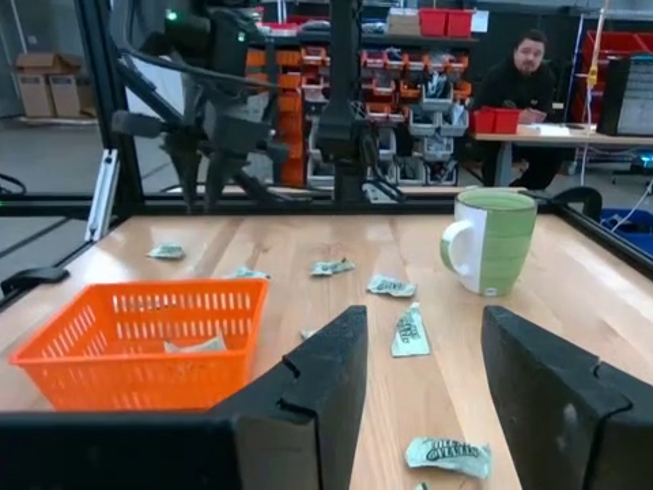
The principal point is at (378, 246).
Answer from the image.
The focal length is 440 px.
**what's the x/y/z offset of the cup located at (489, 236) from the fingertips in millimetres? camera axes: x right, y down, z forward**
(101, -33, 344)

